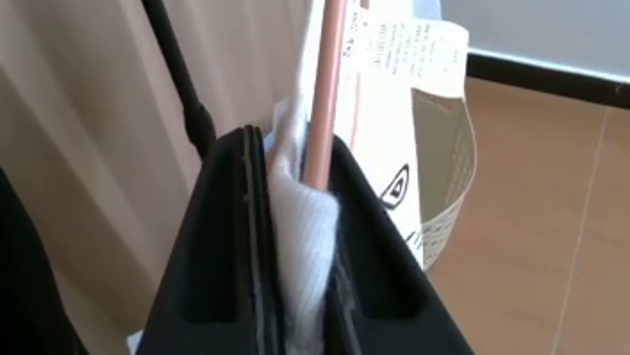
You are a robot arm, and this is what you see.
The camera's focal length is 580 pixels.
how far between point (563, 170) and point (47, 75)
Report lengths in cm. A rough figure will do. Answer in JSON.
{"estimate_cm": 123}
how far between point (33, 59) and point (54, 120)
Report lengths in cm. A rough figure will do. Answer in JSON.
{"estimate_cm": 11}
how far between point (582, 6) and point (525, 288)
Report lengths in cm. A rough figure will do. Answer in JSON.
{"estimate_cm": 68}
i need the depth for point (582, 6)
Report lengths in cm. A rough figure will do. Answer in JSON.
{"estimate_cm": 145}
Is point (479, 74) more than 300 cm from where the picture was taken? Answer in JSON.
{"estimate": false}
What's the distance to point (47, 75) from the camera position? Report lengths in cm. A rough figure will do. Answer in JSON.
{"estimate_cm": 78}
